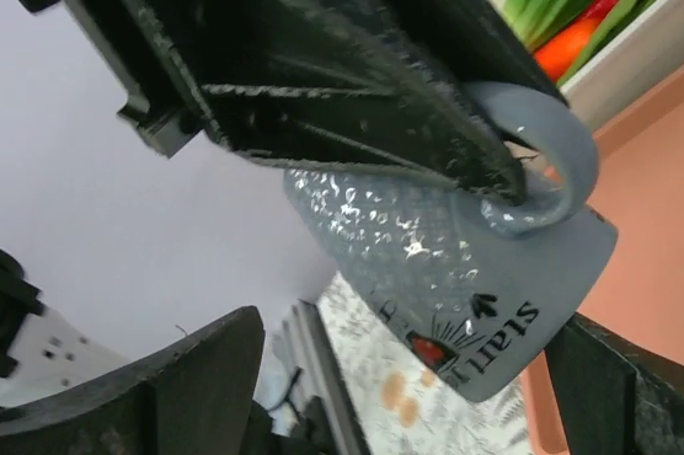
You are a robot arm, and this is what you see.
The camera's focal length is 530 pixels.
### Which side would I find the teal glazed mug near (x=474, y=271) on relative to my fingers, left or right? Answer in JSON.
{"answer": "right"}

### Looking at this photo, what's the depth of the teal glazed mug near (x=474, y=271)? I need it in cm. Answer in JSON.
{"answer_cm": 13.0}

